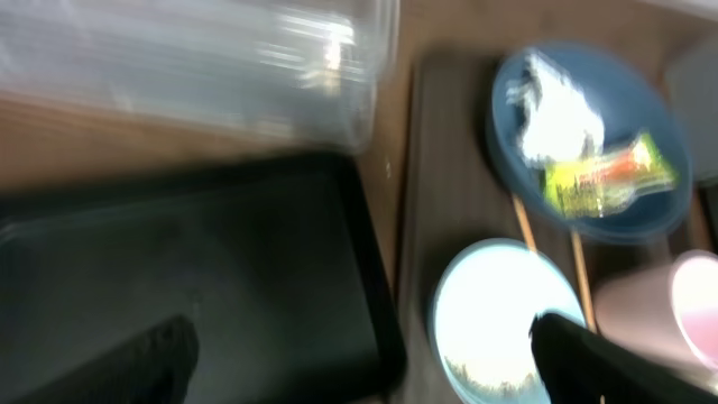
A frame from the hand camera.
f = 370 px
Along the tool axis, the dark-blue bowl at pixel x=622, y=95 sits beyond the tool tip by 31.0cm.
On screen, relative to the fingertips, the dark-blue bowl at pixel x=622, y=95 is higher.
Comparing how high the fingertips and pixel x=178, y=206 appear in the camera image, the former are lower.
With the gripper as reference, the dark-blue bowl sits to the right.
